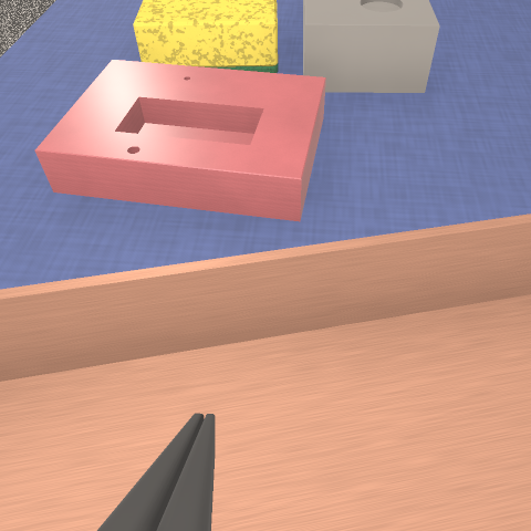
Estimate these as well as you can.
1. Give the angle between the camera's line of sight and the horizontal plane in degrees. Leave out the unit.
48
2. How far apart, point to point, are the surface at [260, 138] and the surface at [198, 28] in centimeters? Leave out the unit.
14
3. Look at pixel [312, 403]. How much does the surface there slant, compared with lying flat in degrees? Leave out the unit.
0
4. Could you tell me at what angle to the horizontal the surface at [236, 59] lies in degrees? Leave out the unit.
89
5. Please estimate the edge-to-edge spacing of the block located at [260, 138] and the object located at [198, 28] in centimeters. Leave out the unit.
4
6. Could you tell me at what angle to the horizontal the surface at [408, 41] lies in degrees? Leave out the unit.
90
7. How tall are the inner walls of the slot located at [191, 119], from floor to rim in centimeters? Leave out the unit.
2
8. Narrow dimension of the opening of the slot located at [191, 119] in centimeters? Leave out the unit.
4
